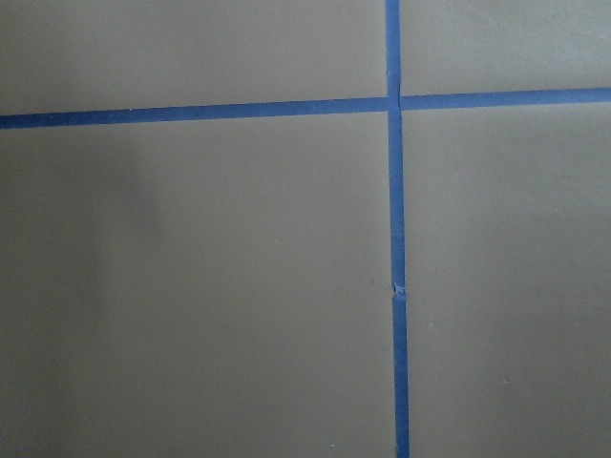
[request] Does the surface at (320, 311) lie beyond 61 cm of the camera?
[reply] No
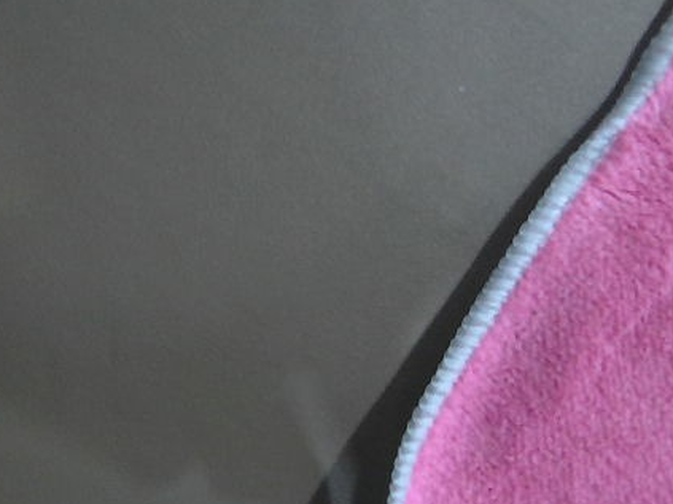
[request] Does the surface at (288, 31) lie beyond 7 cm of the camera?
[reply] Yes
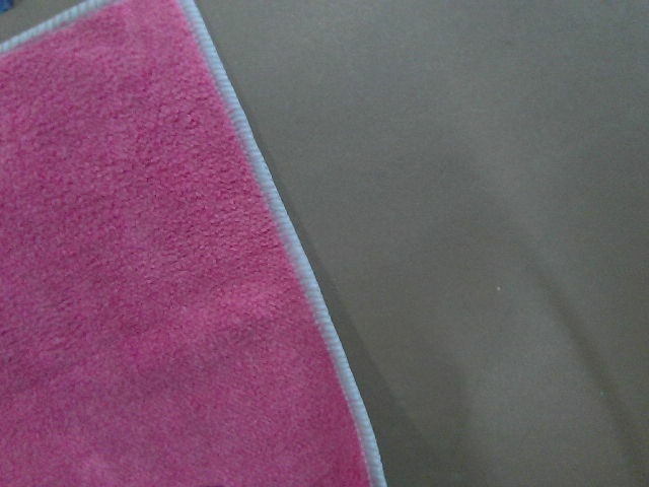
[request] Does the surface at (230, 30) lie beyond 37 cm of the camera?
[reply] No
